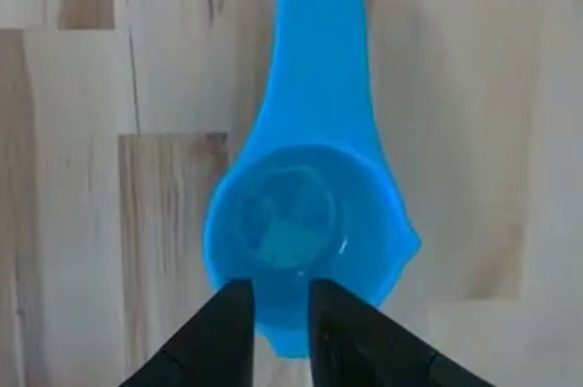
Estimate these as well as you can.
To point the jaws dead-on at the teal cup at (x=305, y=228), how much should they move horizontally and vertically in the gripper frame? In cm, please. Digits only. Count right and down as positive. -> (1.9, 3.6)
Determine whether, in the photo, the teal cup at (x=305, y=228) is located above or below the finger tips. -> above
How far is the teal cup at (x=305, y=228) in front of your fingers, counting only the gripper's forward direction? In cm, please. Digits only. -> 12.8
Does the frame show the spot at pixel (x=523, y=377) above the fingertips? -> no
